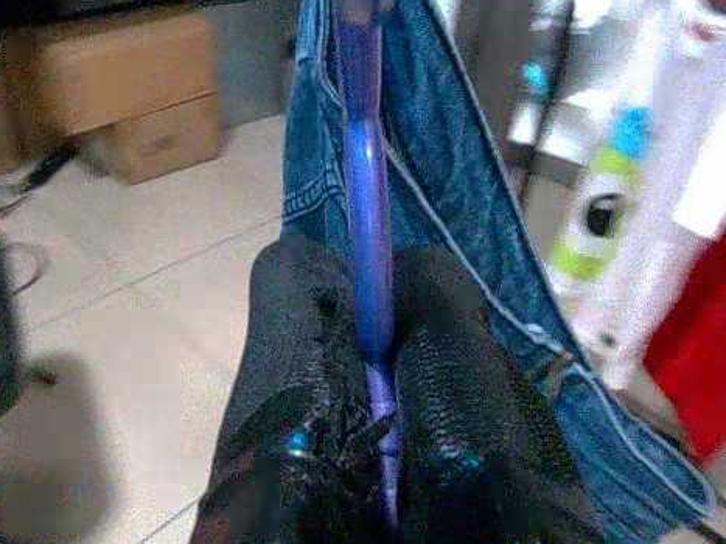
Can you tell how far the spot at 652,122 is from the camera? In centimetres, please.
87.3 cm or so.
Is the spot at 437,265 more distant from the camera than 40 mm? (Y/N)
Y.
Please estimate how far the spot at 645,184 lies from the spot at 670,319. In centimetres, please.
Approximately 21.5 cm.
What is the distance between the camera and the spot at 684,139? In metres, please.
The depth is 0.795 m.
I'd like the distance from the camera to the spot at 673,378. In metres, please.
About 0.955 m.
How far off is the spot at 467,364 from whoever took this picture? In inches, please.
About 2.6 in from the camera.
